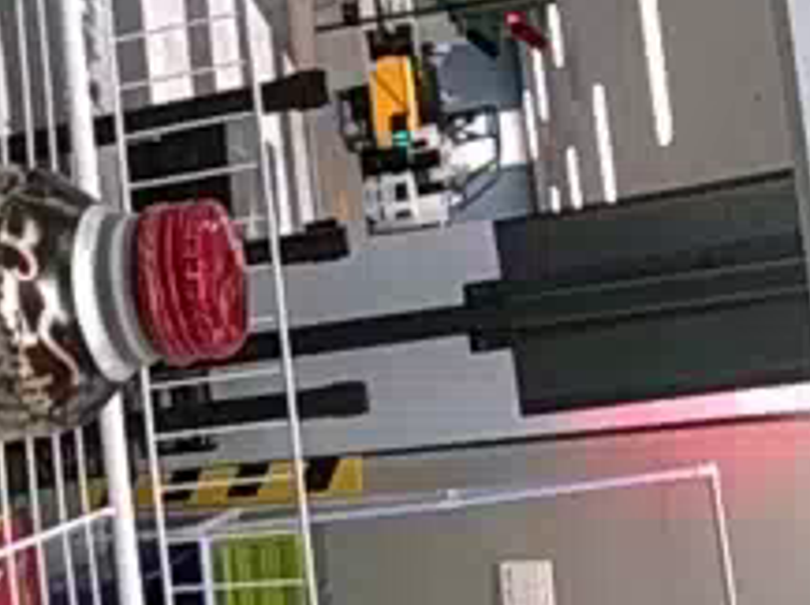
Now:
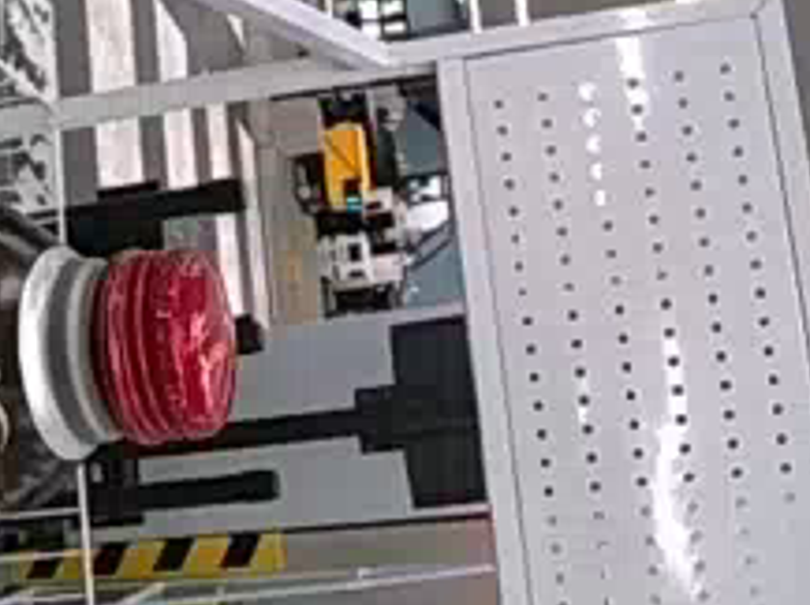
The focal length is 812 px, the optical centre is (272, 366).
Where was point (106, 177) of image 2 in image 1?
[156, 91]
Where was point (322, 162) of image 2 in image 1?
[369, 96]
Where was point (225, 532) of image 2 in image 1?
[302, 457]
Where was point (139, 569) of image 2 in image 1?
[214, 495]
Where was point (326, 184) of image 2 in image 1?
[373, 120]
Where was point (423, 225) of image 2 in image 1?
[470, 165]
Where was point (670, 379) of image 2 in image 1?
out of view
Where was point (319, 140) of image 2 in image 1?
[365, 73]
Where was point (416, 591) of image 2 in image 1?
[505, 514]
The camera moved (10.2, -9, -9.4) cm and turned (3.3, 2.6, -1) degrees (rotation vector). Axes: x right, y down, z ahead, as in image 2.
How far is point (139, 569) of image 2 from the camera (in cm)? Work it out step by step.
Same point in image 1: (214, 495)
Lens distortion: small
Without the rotation = (214, 495) rotated by (-3.3, -2.6, 1) degrees = (173, 543)
Shift in x = 173 − 139 = 34 px
Pixels from centre = 173 − 272 = -99 px
Depth = (focal length × move right − pixels from centre × move ahead) / shift = (812 × 10.2 − (-99) × (-9.4)) / 34 = (8282.4 − 930.6) / 34 = 7351.8 / 34 = 216.2 cm
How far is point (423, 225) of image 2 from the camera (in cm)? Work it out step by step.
Same point in image 1: (470, 165)
Lens distortion: small
Without the rotation = (470, 165) rotated by (-3.3, -2.6, 1) degrees = (432, 219)
Shift in x = 432 − 423 = 9 px, too small to triangulate
Depth by eye ≈ 856.7 cm
